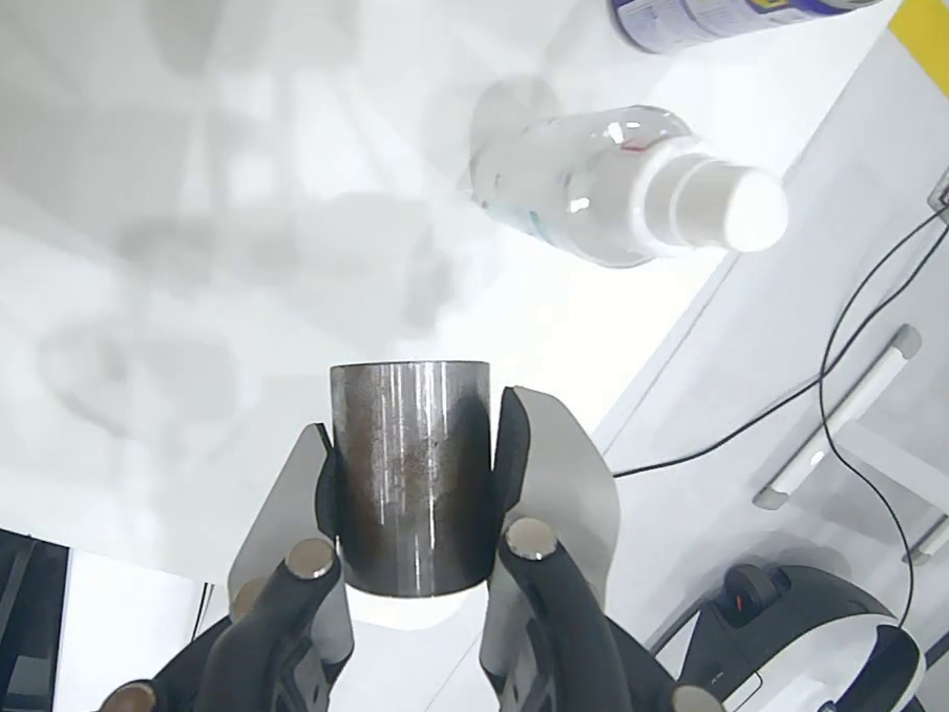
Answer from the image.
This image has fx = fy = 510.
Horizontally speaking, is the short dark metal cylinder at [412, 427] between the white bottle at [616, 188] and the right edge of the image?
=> no
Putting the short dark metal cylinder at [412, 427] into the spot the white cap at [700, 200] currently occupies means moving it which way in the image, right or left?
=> right
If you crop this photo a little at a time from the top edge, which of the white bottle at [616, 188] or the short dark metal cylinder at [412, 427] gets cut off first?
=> the white bottle
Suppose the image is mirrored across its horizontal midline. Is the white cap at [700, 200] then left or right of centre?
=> right
